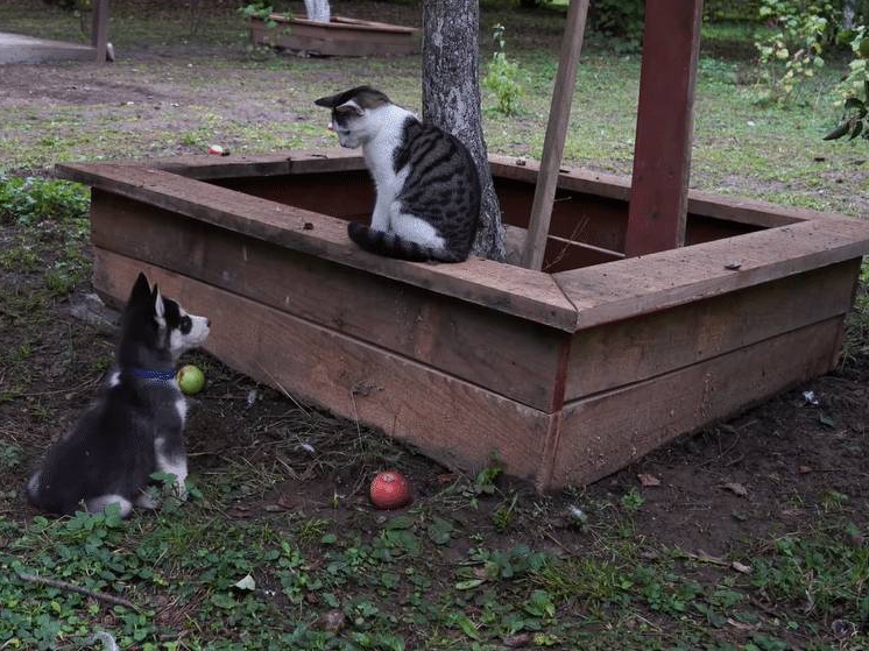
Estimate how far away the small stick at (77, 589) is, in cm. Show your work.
Edges: (16, 574), (140, 606)
Real size ≈ 33.0 cm
Size in the image = sqrt((140 - 16)^2 + (606 - 574)^2) = 128 px
Focal length ≈ 1120 px
Distance from the camera = focal length * real size / size in the image = 1120 * 33.0 / 128 = 288.8 cm
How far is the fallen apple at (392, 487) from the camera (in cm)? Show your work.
Edges: (368, 490), (410, 490)
Real size ≈ 12.3 cm
Size in the image = 410 - 368 = 42 px
Distance from the camera = focal length * real size / size in the image = 1120 * 12.3 / 42 = 328.0 cm
